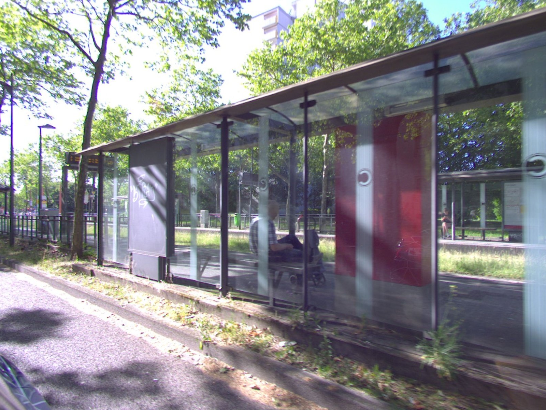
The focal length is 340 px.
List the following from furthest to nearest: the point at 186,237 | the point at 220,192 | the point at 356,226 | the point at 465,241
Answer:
the point at 465,241 > the point at 186,237 > the point at 220,192 > the point at 356,226

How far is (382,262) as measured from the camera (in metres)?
8.94

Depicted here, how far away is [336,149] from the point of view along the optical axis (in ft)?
11.4

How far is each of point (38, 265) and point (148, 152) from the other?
5.01m

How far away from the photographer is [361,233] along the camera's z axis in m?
3.21

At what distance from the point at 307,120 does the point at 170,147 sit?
8.96ft

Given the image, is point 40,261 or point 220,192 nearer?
point 220,192

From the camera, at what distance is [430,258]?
29.4 feet

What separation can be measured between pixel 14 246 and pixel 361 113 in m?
14.5

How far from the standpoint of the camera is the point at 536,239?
2245 mm

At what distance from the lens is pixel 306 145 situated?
3533 millimetres

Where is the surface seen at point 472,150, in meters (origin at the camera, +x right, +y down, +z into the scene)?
(19.06, -5.01, 31.99)

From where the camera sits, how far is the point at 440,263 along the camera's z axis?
8.18 m

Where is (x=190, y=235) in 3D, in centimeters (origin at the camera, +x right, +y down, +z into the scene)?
(-119, 42, 491)

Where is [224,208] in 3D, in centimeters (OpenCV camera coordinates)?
(-62, 5, 439)

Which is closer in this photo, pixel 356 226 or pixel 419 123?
pixel 419 123

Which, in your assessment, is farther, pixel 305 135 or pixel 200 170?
pixel 200 170

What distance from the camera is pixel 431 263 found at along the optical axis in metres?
8.40

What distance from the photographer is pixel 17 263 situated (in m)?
9.07

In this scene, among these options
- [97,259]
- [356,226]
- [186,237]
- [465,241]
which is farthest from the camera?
[465,241]

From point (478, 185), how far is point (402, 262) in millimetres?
28274

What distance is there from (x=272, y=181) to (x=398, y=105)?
1.54m

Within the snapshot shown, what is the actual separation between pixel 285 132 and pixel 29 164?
178ft
